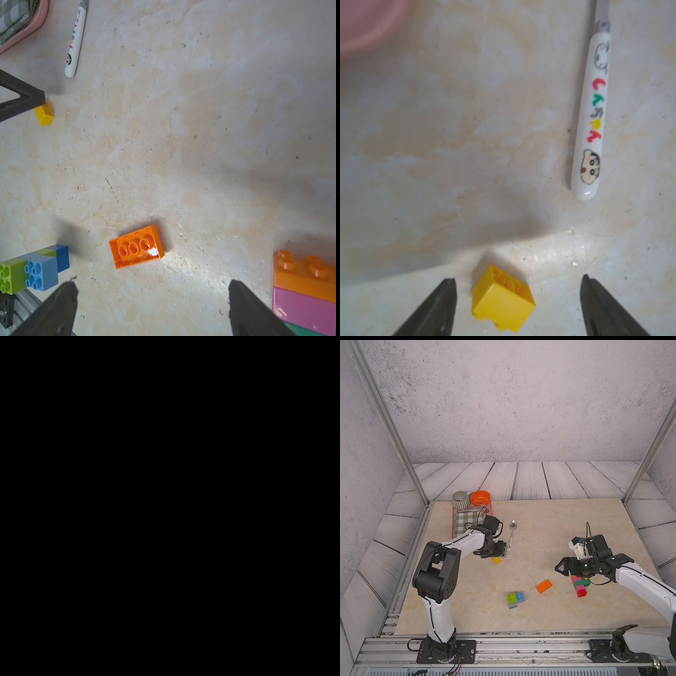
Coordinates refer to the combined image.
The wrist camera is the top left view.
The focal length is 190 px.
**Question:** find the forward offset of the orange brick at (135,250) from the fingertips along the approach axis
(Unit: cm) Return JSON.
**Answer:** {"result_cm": 9.0}

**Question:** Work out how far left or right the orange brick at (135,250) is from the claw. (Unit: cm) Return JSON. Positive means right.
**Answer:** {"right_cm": -2.1}

